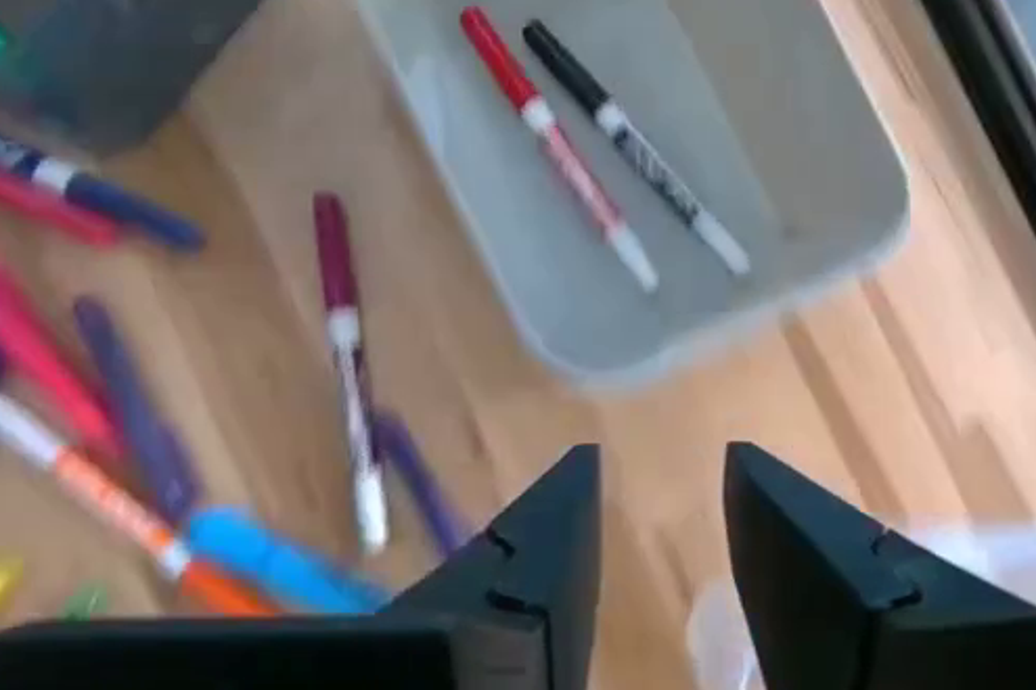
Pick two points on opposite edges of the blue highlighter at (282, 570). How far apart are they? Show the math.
Physical span ≈ 2.0 cm
Edge pixels: (269, 595), (296, 546)
Span in the image = √((296 − 269)² + (595 − 546)²) = 56 px
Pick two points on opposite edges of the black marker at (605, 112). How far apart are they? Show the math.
Physical span ≈ 13.3 cm
Edge pixels: (530, 26), (744, 273)
Span in the image = √((744 − 530)² + (273 − 26)²) = 327 px
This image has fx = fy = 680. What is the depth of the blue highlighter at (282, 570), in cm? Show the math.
Distance from the camera = focal length × physical span / span in the image = 680 × 2.0 / 56 = 24.3 cm
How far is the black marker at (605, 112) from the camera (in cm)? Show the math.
Distance from the camera = focal length × physical span / span in the image = 680 × 13.3 / 327 = 27.7 cm
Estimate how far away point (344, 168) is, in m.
0.27
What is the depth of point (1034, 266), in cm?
31.3
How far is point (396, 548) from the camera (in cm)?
25.6
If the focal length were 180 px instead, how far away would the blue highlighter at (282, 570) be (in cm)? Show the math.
Distance from the camera = focal length × physical span / span in the image = 180 × 2.0 / 56 = 6.4 cm
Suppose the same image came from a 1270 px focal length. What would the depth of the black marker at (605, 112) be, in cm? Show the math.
Distance from the camera = focal length × physical span / span in the image = 1270 × 13.3 / 327 = 51.7 cm
